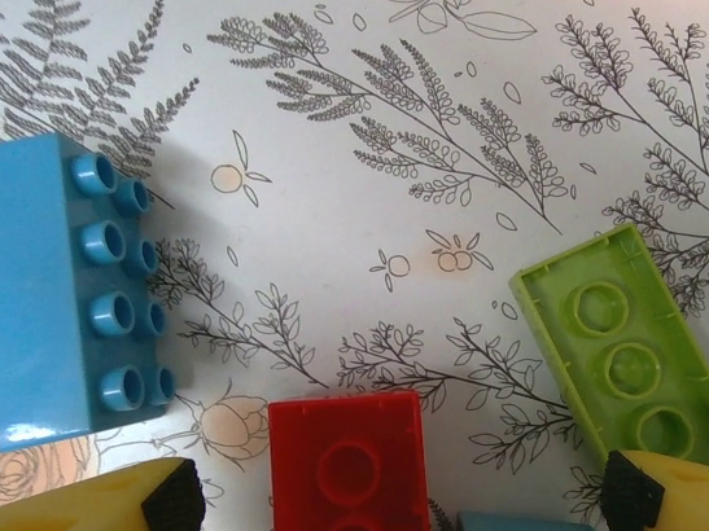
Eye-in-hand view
(1) From fingertips to the red brick seen at column 348, row 492, what's the distance in mm?
Solution: 17 mm.
(2) Estimate the left/right move needed to align the gripper with the blue brick seen at column 70, row 293. I need it in mm.
Solution: Left: 66 mm.
(3) Tell me whether the blue brick seen at column 70, row 293 is above or below the gripper axis in the wrist view, and how far. I need it in mm.
Solution: Up: 28 mm.
(4) For the TCP to reach the lime brick seen at column 633, row 358, what translation is needed in the TCP frame in mm?
Solution: Right: 55 mm, then up: 6 mm, then forward: 31 mm.
